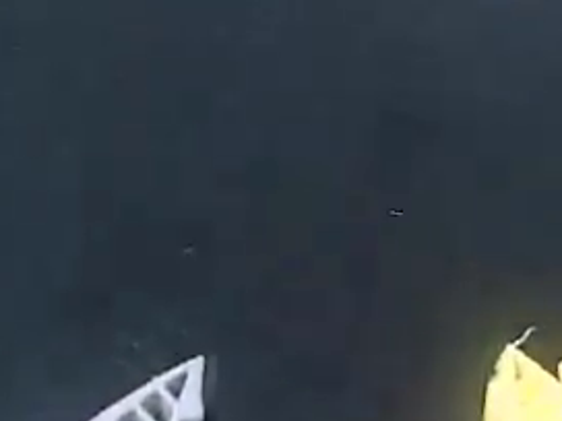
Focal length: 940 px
Is point 455,190 more distant from the camera than 100 mm?
Yep
Which one's further back, point 195,320 or point 193,413?
Point 195,320
Checking: how far is point 195,320 from point 13,236?
Approximately 68 mm
What's the distance to point 67,232 from the camera position?
Approximately 299 mm
